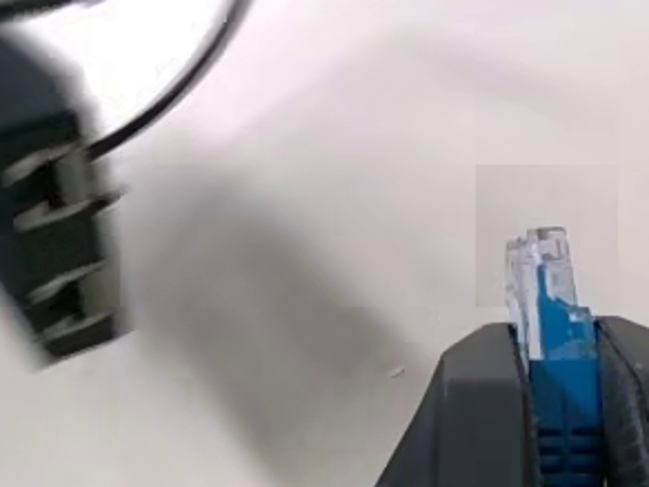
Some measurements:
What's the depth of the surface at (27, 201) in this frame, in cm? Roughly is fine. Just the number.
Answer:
16
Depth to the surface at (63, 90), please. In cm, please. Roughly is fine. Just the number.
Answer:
17
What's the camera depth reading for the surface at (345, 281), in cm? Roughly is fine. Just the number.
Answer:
26
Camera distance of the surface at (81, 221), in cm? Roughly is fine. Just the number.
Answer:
17
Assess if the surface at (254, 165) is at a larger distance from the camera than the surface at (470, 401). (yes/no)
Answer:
Yes
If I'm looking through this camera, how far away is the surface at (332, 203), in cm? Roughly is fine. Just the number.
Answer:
29
